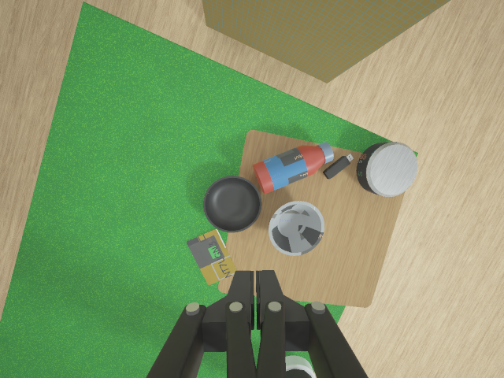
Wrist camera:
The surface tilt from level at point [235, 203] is 0°.
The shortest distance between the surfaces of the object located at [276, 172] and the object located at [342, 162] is 1.6 centimetres.
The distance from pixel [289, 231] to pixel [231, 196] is 11.1 centimetres.
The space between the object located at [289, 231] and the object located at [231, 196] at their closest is 2.0 centimetres.
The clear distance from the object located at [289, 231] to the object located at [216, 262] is 8.0 centimetres.
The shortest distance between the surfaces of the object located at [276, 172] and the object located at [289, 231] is 2.5 centimetres.
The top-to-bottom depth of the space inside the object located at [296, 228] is 3.0 centimetres.
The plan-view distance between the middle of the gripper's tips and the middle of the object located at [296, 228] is 10.4 centimetres.
